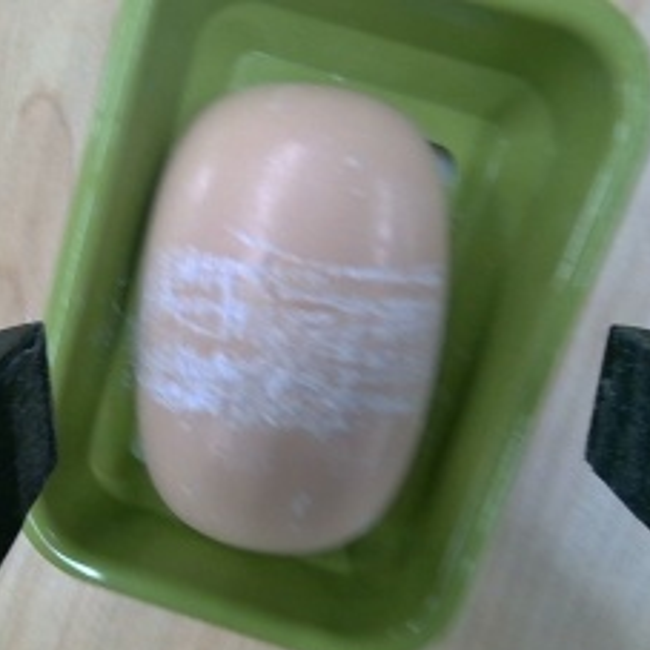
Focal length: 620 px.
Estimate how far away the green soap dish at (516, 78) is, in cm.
11.1
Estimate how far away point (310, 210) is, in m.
0.104
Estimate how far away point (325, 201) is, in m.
0.104
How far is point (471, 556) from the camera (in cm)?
11.4
